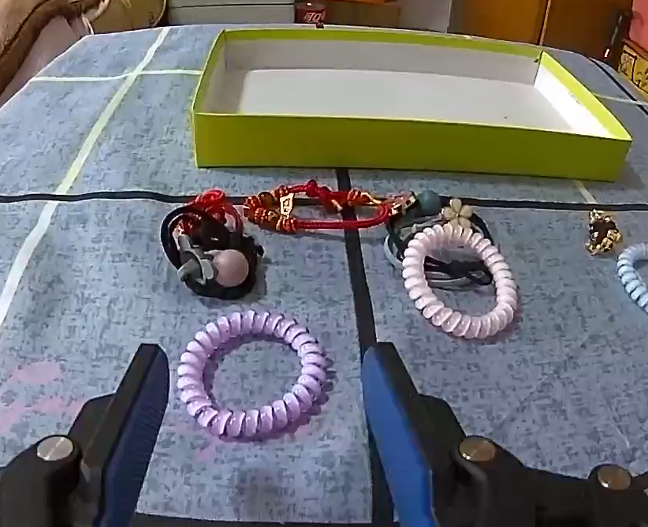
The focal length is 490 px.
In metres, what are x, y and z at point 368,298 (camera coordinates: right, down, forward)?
(0.018, 0.014, 0.199)

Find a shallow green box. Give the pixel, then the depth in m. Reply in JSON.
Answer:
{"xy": [397, 152], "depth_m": 0.259}

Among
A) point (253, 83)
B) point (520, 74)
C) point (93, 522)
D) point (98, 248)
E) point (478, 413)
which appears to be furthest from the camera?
point (520, 74)

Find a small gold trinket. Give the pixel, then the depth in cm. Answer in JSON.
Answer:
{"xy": [604, 231], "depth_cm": 23.2}

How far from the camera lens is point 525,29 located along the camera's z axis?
105.3 centimetres

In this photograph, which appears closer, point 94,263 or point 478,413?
point 478,413

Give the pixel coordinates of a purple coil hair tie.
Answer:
(253, 374)

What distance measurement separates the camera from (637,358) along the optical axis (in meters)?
0.183

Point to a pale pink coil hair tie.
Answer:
[460,283]

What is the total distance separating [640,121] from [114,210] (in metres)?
0.426

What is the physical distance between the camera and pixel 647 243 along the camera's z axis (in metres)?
0.239

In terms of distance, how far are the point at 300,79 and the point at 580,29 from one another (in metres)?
0.998

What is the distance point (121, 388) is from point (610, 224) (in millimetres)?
247

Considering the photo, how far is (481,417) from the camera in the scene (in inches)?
6.37

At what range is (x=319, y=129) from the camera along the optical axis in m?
0.246

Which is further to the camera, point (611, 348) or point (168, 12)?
point (168, 12)

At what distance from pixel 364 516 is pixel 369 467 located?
1.7cm

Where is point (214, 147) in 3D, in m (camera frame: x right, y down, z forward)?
(-0.058, -0.062, 0.250)

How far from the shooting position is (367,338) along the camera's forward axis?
0.183 metres

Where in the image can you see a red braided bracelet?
(318, 211)

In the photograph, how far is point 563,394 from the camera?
6.68 inches

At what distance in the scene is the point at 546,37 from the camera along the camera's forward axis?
1.002m

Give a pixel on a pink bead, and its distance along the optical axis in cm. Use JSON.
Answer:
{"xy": [235, 268], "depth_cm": 19.1}
